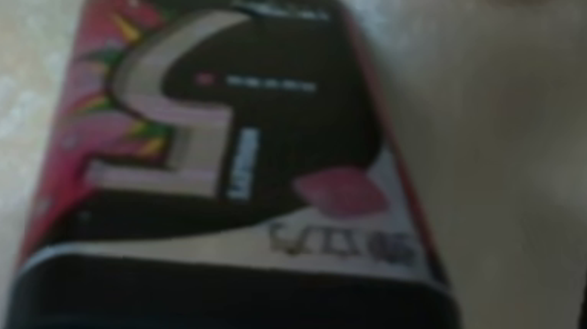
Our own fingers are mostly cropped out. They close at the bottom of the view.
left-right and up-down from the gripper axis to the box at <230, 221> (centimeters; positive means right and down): (0, -3)
